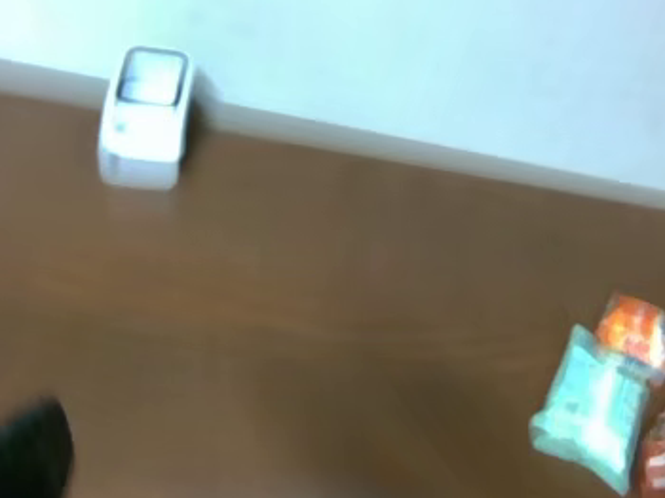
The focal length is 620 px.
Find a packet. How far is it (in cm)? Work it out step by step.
Location: (586, 422)
Edges: (552, 388), (636, 427)
Span in the image = √((636 - 552)² + (427 - 388)²) = 93 px
Physical span ≈ 7.8 cm
Depth = focal length · physical span / span in the image = 620 · 7.8 / 93 = 52.0 cm
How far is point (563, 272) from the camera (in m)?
0.700
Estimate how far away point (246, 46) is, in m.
0.763
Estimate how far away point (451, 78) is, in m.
0.768
